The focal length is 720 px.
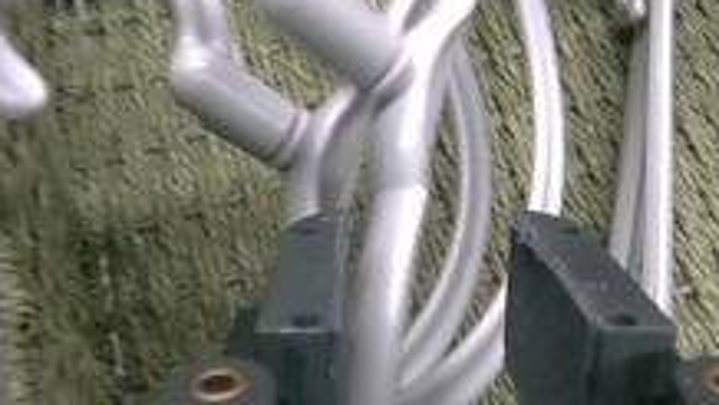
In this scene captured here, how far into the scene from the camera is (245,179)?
22.6 centimetres

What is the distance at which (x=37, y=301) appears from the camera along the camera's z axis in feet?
0.516

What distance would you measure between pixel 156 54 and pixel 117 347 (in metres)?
0.101

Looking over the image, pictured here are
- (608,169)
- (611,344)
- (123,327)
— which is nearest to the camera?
(611,344)

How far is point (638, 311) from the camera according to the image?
3.10 inches

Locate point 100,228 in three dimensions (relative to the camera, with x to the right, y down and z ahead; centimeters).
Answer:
(-7.8, 0.8, 21.8)

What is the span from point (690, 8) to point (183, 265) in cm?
20.0

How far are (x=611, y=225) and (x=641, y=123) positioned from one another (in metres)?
0.037

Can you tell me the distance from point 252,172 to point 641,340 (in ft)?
0.547

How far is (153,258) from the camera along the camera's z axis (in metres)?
0.214

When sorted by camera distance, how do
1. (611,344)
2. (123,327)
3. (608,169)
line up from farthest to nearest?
(608,169)
(123,327)
(611,344)

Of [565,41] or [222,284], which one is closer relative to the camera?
[222,284]

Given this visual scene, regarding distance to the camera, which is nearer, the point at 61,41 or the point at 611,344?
the point at 611,344

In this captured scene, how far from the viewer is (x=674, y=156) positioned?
9.16 inches

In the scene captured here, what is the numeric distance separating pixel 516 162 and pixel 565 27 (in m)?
0.058

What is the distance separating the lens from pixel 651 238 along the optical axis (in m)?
0.211

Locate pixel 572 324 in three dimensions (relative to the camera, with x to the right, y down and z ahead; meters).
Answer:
(0.025, 0.014, 0.082)

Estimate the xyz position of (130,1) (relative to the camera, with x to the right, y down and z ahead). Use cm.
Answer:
(-8.0, -7.1, 25.5)

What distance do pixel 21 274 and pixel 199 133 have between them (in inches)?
3.56

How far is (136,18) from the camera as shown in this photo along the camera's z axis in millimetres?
252

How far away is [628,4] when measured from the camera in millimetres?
245

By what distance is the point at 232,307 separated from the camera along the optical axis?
0.208m
